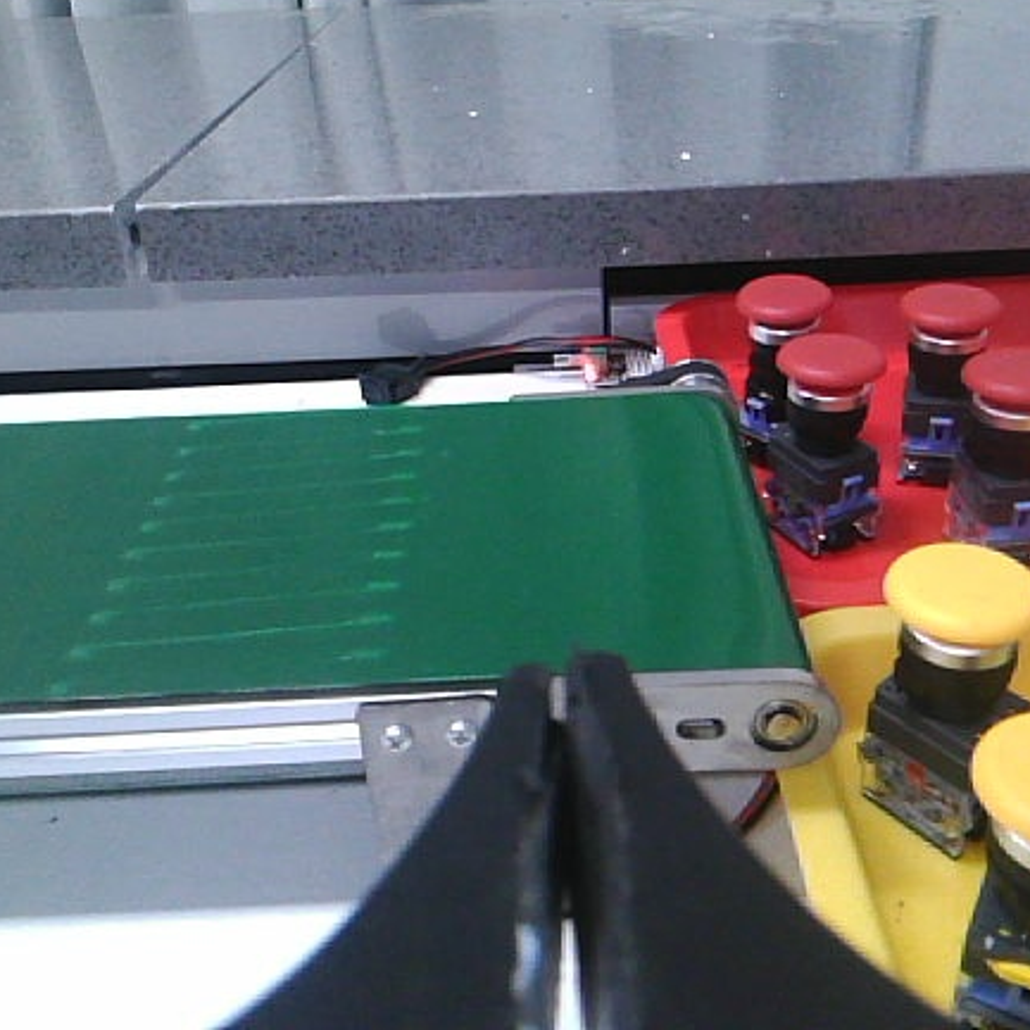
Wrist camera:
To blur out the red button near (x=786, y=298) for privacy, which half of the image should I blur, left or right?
Right
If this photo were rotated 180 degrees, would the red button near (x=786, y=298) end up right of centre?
No
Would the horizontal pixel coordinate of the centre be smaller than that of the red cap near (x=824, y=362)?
Yes
